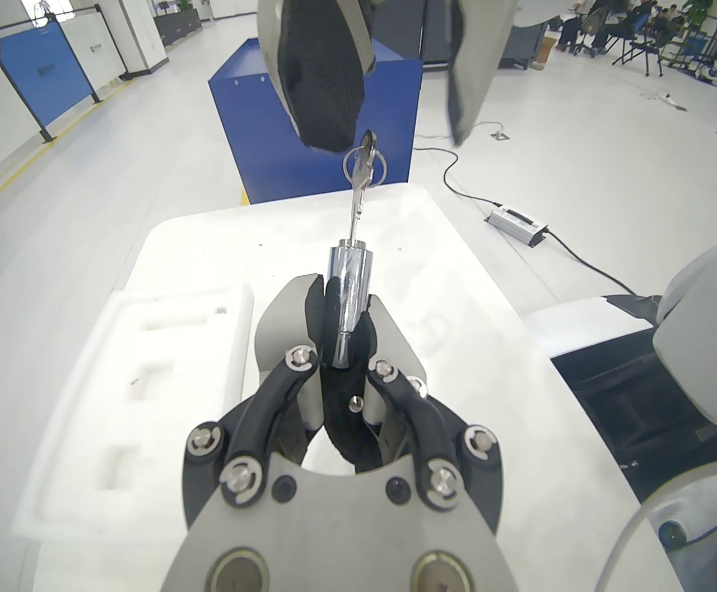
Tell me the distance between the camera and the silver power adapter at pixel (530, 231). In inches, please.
51.1 in

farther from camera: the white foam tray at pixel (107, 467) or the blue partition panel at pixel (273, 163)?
the blue partition panel

